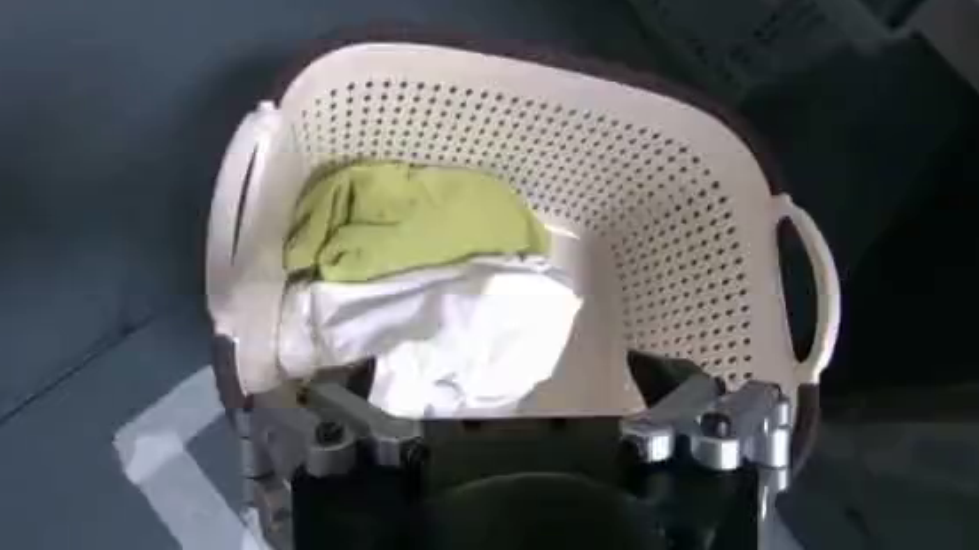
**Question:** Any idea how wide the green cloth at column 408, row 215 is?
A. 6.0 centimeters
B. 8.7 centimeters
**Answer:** B

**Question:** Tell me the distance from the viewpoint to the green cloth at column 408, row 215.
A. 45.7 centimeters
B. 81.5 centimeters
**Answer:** A

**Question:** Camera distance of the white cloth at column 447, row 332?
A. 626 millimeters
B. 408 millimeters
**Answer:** B

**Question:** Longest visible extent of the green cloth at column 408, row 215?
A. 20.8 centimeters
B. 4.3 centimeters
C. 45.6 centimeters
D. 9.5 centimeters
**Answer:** A

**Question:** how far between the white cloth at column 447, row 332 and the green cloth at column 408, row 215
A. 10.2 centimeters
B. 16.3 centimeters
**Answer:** A

